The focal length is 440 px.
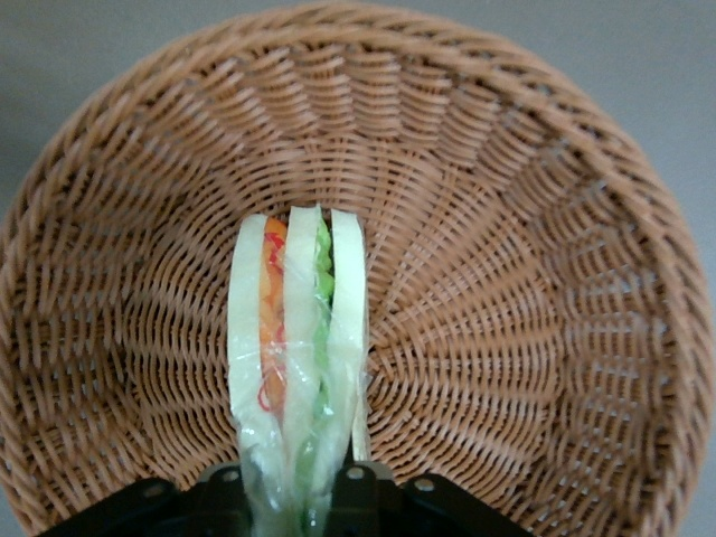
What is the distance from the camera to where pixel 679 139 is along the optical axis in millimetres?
208

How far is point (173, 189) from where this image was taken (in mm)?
202

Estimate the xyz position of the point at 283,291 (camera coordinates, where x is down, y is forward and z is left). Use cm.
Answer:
(0.6, 15.5, 2.8)

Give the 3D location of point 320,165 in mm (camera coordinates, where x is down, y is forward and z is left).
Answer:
(-51, 201, 19)

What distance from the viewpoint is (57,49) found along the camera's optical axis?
0.712 ft

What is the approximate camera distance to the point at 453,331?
8.03 inches

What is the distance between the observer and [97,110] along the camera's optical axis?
0.162 meters

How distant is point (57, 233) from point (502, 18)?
0.223 metres

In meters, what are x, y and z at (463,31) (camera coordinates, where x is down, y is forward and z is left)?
(-0.086, 0.153, -0.036)

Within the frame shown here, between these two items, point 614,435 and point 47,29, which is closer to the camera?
point 614,435

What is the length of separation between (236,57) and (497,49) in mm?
95

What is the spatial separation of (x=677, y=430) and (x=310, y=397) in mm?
140

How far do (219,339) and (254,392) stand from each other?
0.269 feet

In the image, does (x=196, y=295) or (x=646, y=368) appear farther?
(x=196, y=295)

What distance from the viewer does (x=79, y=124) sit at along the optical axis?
162 mm

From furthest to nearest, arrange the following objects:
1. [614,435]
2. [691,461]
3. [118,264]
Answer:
[118,264]
[614,435]
[691,461]

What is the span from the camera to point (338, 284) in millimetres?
161

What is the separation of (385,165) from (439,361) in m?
0.096

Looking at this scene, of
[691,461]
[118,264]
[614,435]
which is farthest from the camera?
[118,264]

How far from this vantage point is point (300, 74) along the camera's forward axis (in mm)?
171

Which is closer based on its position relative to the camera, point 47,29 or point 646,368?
point 646,368

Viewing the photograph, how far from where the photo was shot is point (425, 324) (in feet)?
0.671

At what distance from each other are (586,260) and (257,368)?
0.464 feet
